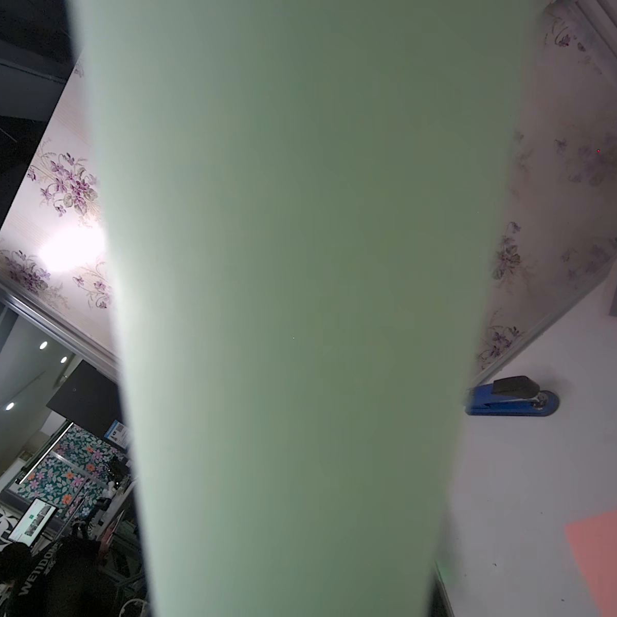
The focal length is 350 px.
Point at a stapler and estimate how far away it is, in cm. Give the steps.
Position in the image: (508, 397)
Edges: (512, 415), (513, 377)
Span in pixels = sqrt((513 - 512)^2 + (415 - 377)^2) = 38 px
True span ≈ 6.6 cm
Distance = focal length * true span / span in pixels = 350 * 6.6 / 38 = 60.8 cm
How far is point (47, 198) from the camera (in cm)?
68.9
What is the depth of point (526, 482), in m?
0.51
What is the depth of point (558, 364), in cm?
57.3
